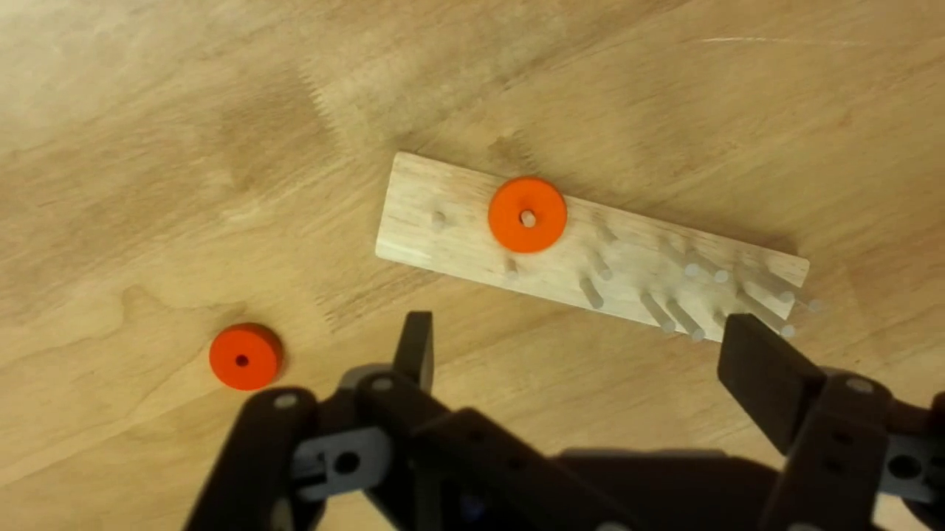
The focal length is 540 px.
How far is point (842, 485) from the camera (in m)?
0.079
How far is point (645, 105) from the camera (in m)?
0.262
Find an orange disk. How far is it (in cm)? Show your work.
Pixel: (545, 223)
Endpoints: (487, 215), (567, 215)
Span in the image = 567 - 487 = 80 px
Actual span ≈ 3.9 cm
Distance = focal length · actual span / span in the image = 540 · 3.9 / 80 = 26.3 cm
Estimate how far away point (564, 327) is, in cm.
29.4
